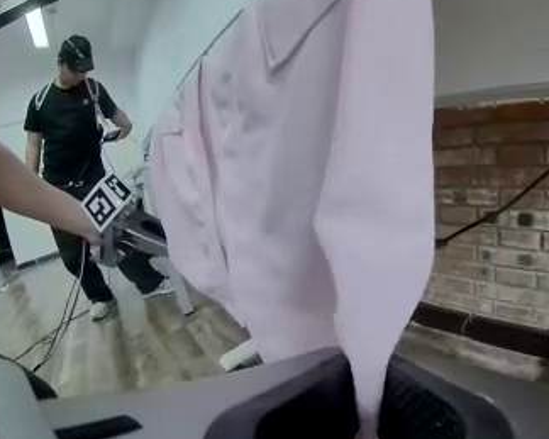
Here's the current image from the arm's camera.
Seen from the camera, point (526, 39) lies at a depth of 12.8 cm.
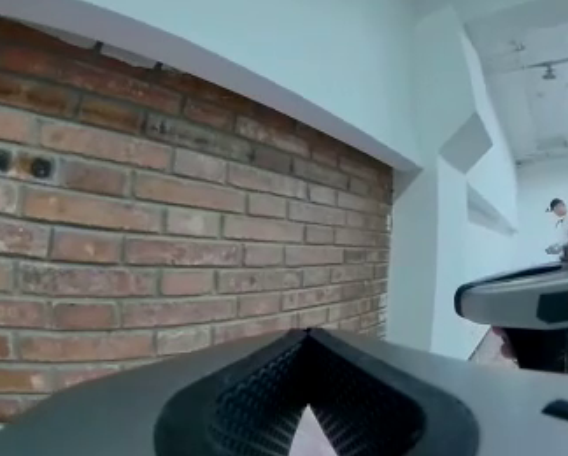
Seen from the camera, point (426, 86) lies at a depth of 87.9 cm.
